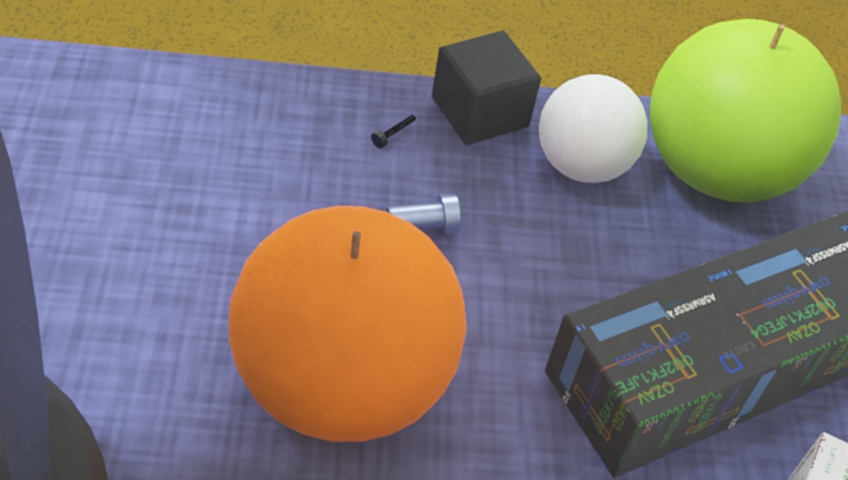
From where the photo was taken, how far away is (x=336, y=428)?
0.35 metres

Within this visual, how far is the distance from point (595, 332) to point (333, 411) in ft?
0.30

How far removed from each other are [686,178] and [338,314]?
0.18 meters

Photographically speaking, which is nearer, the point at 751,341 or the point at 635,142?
the point at 751,341

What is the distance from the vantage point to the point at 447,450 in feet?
1.26

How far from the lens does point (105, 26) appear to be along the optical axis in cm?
138.3

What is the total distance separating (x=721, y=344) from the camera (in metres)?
0.38

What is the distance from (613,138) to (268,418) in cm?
16.7

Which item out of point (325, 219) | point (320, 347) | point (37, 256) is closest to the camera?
point (320, 347)

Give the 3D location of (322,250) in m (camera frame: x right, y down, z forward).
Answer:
(-0.030, 0.003, 0.343)

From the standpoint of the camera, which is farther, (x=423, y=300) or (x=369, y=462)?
(x=369, y=462)

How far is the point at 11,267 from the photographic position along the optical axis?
26.2 cm

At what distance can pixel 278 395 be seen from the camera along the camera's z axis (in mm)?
343

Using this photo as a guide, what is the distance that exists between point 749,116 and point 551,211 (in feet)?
0.28

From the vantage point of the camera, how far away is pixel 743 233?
459mm

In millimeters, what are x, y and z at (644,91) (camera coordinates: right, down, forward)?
(271, -182, 1413)

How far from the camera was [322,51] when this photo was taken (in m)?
1.40
